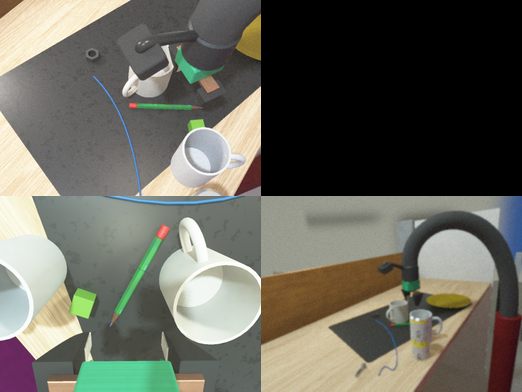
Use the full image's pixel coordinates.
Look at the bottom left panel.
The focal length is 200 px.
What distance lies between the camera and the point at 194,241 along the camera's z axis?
169 millimetres

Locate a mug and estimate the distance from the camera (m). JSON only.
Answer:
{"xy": [210, 292], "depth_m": 0.257}

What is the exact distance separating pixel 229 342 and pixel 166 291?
0.15 meters

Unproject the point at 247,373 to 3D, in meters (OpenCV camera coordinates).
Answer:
(0.183, 0.124, 0.316)

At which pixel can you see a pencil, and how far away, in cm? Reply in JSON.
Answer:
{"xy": [140, 271], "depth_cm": 23.8}

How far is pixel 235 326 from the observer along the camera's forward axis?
0.657 ft

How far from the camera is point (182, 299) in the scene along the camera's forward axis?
260 mm

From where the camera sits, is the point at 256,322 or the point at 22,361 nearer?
the point at 256,322

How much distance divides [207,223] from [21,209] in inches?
8.08

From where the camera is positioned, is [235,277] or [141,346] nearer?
[235,277]

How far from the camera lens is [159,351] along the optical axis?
0.29m

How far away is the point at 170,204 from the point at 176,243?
0.04 metres

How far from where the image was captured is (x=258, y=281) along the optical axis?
6.78 inches

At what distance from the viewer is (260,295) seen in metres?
0.18

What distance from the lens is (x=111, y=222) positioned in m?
0.23

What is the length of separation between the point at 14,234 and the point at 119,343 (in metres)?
0.19

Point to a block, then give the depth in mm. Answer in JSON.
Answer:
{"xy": [82, 303], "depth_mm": 236}

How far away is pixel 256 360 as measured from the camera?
307 millimetres

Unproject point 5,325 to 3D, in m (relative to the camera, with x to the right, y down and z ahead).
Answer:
(-0.112, 0.028, 0.183)

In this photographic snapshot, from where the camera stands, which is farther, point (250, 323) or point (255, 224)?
point (255, 224)
